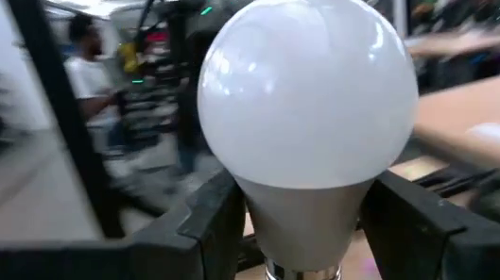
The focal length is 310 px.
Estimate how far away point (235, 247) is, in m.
0.092
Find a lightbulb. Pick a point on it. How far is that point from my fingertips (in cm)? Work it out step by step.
Where the fingertips would meet: at (296, 175), depth ≈ 10.9 cm
Lightbulb: at (306, 98), depth ≈ 6.9 cm
Ahead = object depth − fingertip depth = 6.9 − 10.9 = -4.0 cm
Right of the fingertips ≈ -0.2 cm
Down from the fingertips ≈ -2.4 cm
Total distance = √(ahead² + right² + down²) = √((-4.0)² + (-0.2)² + (-2.4)²) = 4.7 cm
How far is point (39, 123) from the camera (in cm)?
432.0
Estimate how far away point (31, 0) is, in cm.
37.7
